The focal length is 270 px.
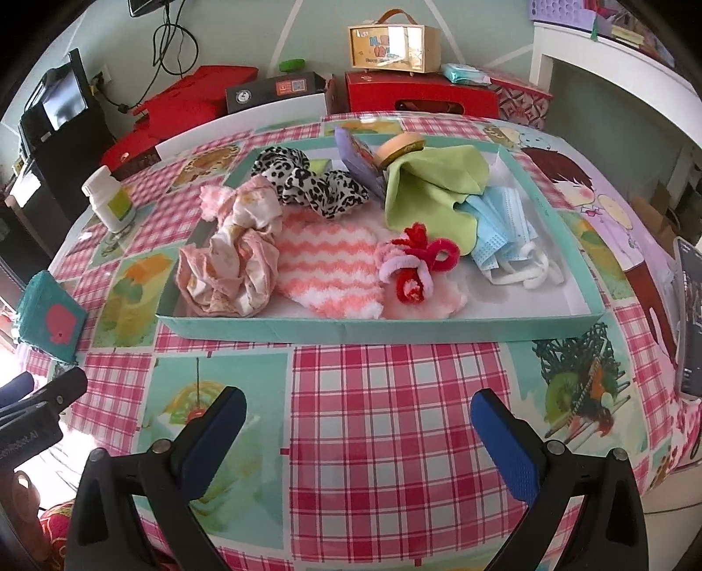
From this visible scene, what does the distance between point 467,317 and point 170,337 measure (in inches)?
8.31

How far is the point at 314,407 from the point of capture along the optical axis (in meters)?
0.14

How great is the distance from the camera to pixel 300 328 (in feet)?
0.46

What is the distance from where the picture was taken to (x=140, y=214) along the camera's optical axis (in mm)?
290

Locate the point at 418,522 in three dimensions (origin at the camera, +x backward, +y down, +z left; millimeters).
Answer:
(-97, 101, -30)

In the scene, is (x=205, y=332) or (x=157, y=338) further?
(x=157, y=338)

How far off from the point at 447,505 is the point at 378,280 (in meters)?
0.13

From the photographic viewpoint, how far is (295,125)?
357 mm

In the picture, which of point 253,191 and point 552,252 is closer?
point 253,191

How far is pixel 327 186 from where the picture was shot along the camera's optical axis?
0.570 ft

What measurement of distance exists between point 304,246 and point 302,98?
1.361ft

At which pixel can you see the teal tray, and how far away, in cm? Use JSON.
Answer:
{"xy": [386, 327], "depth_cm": 13.3}

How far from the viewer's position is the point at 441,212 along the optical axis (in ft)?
0.58

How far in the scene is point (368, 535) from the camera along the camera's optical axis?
95 millimetres

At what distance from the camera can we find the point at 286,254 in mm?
174

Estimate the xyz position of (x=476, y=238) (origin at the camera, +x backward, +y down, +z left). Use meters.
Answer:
(-0.164, -0.047, -0.081)

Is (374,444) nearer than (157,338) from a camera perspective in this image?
Yes

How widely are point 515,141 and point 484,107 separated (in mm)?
212
